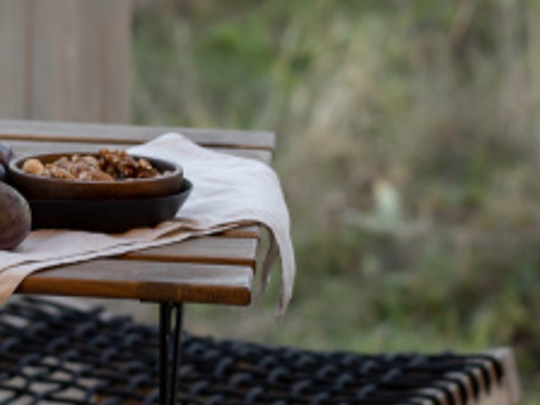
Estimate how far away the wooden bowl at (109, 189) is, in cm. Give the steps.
Endpoints: (6, 180), (184, 178)
Real size ≈ 12.7 cm
Size in the image = √((184 − 6)² + (180 − 178)²) = 178 px
Focal length ≈ 2130 px
Distance from the camera = focal length × real size / size in the image = 2130 × 12.7 / 178 = 152.0 cm
